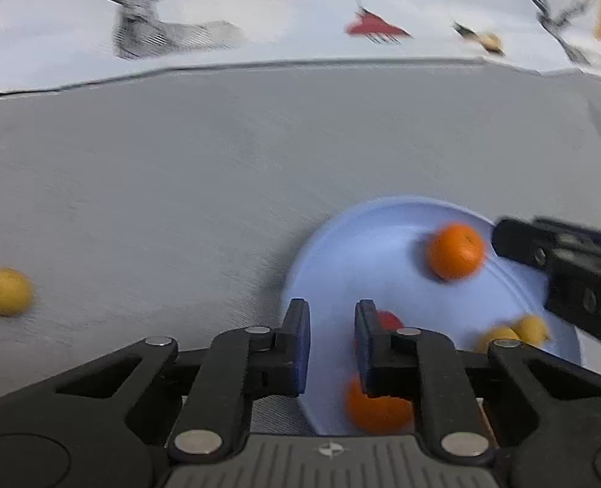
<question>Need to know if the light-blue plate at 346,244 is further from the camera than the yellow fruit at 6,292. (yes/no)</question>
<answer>yes</answer>
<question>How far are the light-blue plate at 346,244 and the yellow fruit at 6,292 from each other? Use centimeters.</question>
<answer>20.9</answer>
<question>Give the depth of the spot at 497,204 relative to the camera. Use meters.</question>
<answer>0.358</answer>
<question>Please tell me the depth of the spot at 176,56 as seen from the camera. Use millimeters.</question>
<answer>375</answer>
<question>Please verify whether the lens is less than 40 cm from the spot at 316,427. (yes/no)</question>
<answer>yes</answer>
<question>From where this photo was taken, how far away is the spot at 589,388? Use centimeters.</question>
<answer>7.3</answer>
